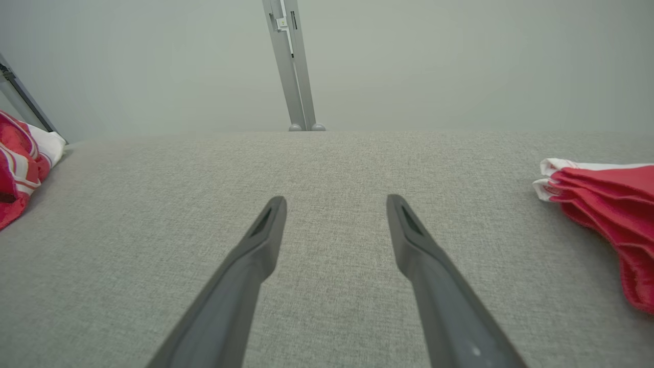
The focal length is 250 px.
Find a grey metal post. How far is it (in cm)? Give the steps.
Location: (287, 62)
Edge pixels: (277, 68), (306, 62)
Size in the image = √((306 - 277)² + (68 - 62)²) = 30 px
Actual size ≈ 7.5 cm
Depth = focal length · actual size / size in the image = 250 · 7.5 / 30 = 62.5 cm
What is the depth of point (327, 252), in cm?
18.2
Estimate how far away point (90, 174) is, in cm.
33.6
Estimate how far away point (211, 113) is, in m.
0.76
